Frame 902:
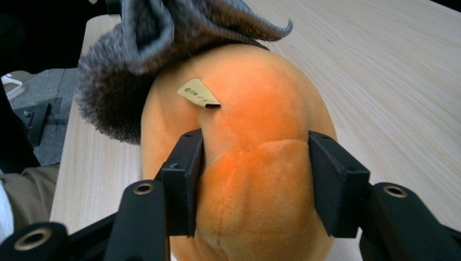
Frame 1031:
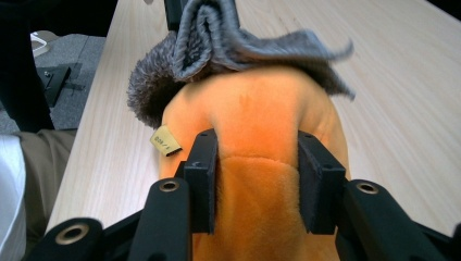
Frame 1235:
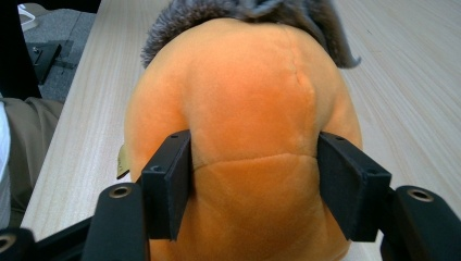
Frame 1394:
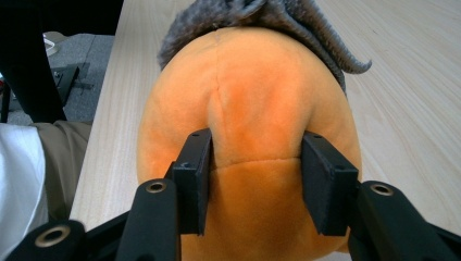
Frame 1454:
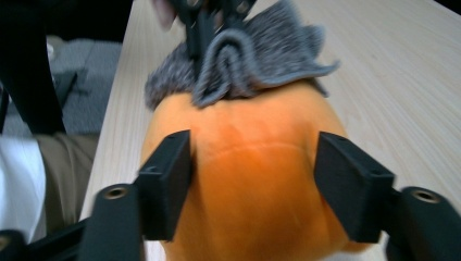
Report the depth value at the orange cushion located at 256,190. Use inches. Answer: 3.8 inches
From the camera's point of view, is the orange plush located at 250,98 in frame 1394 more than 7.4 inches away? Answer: No
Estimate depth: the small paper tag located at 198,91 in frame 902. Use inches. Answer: 3.6 inches
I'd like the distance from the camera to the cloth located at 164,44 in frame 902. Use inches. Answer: 4.0 inches
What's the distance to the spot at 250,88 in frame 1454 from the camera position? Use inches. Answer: 4.2 inches
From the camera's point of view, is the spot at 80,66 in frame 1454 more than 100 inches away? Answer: No
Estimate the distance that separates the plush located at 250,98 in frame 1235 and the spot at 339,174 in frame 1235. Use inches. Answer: 1.5 inches
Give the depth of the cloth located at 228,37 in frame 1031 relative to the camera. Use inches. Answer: 3.7 inches
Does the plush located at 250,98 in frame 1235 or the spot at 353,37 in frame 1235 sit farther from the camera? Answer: The spot at 353,37 in frame 1235
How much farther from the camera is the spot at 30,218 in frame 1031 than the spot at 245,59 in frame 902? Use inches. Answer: 6.2 inches
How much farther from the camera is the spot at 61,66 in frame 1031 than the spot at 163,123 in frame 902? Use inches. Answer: 46.8 inches
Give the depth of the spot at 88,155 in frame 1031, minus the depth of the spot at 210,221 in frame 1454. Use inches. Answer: 4.5 inches
